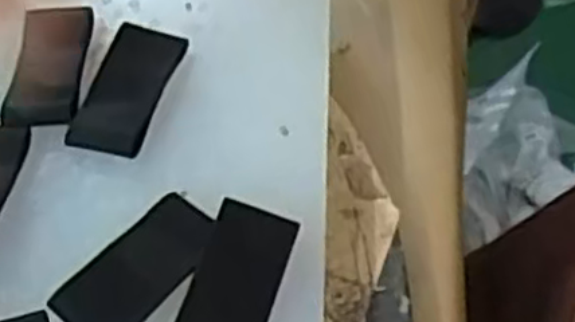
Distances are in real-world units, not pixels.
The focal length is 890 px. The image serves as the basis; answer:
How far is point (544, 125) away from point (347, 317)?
928mm

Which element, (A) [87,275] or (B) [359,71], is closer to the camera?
(A) [87,275]

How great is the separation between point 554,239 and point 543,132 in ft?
2.339

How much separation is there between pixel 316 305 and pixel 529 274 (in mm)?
217

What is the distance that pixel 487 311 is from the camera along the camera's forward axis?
0.483 metres

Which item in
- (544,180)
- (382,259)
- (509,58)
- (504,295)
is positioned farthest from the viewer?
(509,58)

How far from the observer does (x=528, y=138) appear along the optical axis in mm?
1179

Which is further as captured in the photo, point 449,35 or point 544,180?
point 544,180

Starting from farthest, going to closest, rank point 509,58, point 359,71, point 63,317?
point 509,58
point 359,71
point 63,317

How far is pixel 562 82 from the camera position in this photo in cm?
128.9

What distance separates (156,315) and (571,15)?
3.907ft

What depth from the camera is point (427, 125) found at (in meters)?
0.379

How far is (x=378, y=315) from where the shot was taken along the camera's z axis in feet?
1.036

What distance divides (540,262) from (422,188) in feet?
0.510

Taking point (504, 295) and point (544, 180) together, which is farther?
point (544, 180)

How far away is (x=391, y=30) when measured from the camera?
407 mm

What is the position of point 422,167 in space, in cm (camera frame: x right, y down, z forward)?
(5.5, 0.3, 36.7)

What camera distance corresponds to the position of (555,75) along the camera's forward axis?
129.4 cm

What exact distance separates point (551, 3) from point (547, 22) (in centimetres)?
4.1

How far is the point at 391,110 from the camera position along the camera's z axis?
0.384 metres

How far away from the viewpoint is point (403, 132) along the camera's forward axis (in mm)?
378

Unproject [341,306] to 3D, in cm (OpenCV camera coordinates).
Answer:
(1.9, 5.2, 31.7)

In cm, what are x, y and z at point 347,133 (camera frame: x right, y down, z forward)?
(2.4, -1.1, 36.2)
